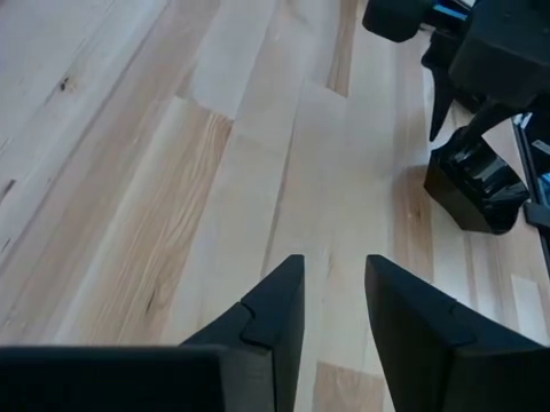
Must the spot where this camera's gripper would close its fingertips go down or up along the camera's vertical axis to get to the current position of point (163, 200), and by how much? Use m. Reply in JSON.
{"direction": "up", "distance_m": 0.023}

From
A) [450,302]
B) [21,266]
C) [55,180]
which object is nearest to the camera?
[450,302]

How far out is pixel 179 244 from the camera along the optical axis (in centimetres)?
21.4

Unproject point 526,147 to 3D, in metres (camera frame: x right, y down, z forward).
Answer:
(0.305, -0.072, 0.426)

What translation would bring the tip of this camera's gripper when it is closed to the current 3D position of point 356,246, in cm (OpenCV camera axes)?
(4.0, 0.9, 15.2)

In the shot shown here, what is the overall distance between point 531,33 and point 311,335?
0.658 ft

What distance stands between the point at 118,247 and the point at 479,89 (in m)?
0.215

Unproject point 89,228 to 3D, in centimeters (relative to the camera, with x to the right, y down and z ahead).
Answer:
(-9.6, 1.2, 20.0)

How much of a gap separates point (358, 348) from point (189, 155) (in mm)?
161

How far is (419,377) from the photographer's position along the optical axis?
0.068 meters

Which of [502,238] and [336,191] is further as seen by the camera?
[502,238]

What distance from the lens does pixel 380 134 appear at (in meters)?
0.328

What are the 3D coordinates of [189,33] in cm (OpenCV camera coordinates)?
(-6.6, -13.4, 29.4)

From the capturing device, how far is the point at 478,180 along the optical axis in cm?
31.6

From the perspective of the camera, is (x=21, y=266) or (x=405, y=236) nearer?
(x=21, y=266)

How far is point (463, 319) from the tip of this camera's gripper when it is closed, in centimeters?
4.7

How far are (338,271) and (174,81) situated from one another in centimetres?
17.4

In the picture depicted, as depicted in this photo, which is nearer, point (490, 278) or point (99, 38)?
point (99, 38)

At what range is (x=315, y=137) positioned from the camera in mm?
294

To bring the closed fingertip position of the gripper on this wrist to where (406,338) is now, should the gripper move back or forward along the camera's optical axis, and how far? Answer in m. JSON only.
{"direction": "back", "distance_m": 0.034}

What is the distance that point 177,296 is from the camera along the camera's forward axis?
0.656 ft

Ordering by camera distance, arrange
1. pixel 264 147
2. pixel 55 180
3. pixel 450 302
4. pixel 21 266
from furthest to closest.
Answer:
1. pixel 264 147
2. pixel 55 180
3. pixel 21 266
4. pixel 450 302

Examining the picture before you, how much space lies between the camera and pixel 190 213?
0.225 metres

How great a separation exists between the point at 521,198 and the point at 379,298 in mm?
292

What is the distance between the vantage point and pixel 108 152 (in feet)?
0.733

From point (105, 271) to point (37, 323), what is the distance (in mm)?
35

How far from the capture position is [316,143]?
0.292m
